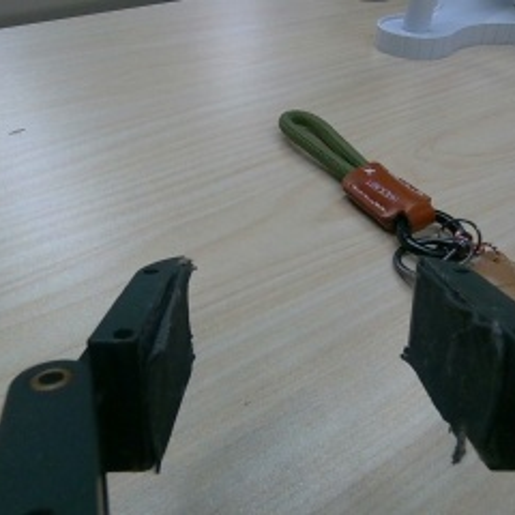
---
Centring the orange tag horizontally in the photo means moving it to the left.
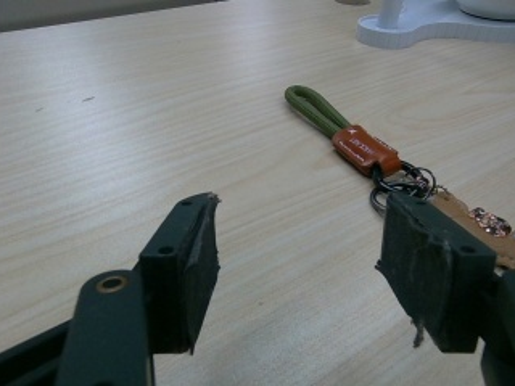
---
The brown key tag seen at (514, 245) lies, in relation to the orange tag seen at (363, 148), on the right side of it in the image.
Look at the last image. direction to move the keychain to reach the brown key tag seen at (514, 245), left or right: right
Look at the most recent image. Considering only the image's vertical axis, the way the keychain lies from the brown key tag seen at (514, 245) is up.
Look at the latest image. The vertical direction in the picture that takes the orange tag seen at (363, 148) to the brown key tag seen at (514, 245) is down.
